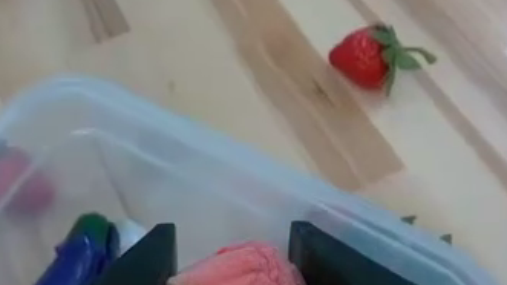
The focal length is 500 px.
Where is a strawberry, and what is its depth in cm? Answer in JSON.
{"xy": [369, 55], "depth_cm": 24.8}
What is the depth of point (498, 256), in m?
0.218
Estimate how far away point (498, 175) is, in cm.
23.6
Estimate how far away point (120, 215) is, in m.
0.244
